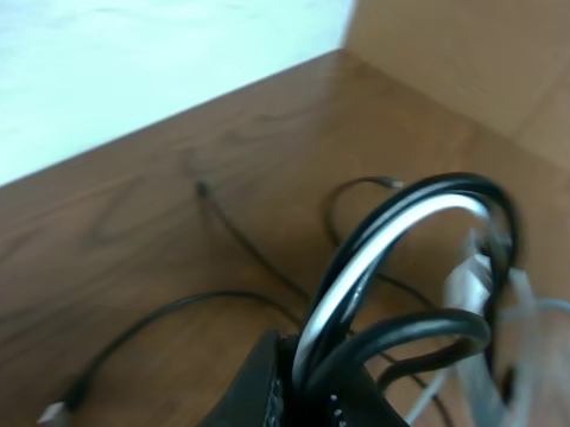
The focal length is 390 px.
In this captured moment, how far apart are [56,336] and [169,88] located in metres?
0.311

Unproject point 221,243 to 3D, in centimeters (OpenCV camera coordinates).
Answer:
(-6.2, 3.0, 38.2)

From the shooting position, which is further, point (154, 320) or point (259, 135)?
point (259, 135)

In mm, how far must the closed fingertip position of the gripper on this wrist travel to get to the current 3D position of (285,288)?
270

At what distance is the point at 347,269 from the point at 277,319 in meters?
0.270

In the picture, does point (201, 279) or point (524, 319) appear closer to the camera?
point (201, 279)

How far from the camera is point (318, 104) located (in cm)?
64.7

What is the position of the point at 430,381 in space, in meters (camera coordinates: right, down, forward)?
(0.127, 0.147, 0.329)

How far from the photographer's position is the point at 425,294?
403mm

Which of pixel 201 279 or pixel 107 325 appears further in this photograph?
pixel 201 279

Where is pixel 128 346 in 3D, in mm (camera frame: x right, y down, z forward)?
(-115, 99, 290)

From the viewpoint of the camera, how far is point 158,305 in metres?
0.320

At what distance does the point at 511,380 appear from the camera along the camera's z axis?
0.350 meters

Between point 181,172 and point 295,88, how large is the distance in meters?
0.314

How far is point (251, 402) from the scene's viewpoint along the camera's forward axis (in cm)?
6.2

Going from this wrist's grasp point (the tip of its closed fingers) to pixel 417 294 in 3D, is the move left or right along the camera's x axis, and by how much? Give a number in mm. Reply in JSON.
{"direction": "right", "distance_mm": 136}

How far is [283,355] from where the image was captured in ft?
0.270

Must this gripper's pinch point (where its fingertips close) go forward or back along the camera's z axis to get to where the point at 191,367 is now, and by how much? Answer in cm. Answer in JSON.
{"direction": "forward", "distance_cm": 19.6}

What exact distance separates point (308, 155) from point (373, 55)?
408mm

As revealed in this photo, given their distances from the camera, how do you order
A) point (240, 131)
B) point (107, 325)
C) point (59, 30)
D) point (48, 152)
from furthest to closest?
point (240, 131), point (48, 152), point (59, 30), point (107, 325)

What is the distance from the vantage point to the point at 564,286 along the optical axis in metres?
0.470

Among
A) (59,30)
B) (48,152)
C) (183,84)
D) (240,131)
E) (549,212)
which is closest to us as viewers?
(59,30)

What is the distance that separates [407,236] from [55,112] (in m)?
0.396

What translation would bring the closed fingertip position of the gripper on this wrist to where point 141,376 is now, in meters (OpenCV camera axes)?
(-0.105, 0.082, 0.183)

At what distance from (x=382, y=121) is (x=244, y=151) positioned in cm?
29.0

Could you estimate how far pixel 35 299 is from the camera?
0.299m

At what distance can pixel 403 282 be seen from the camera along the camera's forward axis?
15.95 inches
